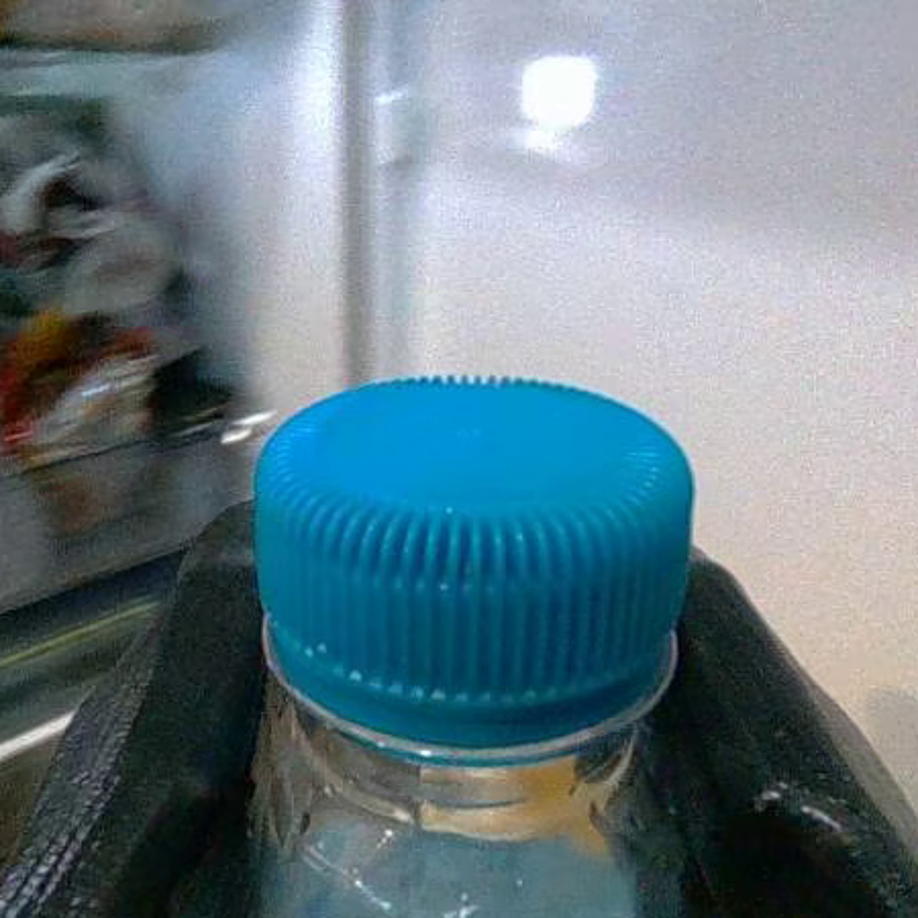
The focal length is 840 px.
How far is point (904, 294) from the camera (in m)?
0.26
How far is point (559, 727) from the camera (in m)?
0.06
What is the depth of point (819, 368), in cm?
28.7
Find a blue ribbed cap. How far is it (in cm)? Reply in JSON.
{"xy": [472, 541], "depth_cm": 5.7}
